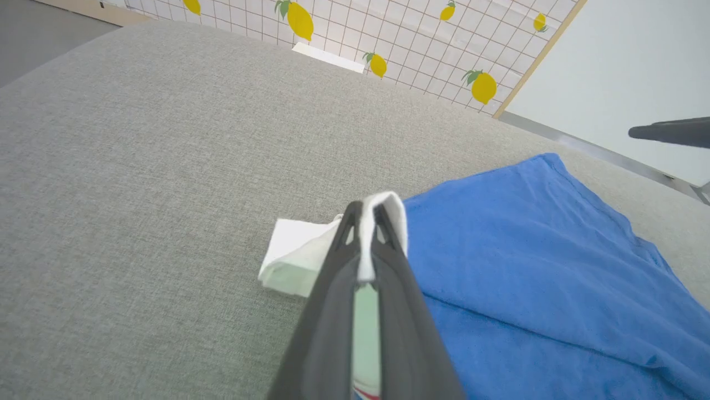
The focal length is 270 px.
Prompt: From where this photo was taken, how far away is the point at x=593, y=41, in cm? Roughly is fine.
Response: 84 centimetres

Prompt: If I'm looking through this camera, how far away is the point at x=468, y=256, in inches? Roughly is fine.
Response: 8 inches

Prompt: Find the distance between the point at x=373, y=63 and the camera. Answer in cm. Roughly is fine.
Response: 85 centimetres

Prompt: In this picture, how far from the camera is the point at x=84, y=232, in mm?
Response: 158 millimetres

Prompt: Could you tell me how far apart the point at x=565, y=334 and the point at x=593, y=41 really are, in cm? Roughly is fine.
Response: 108 centimetres

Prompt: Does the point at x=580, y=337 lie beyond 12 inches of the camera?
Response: no

